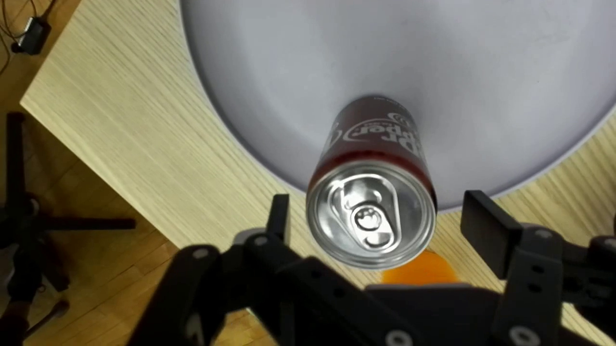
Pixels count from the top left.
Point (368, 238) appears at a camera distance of 153 mm.
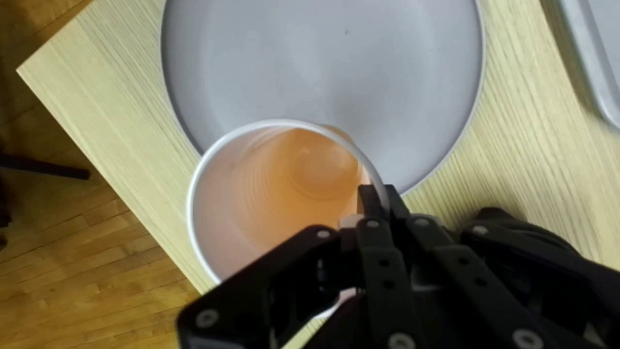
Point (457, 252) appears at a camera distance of 104 mm.
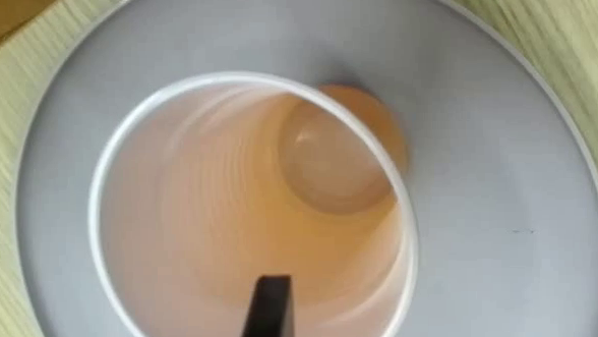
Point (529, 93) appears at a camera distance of 282 mm.
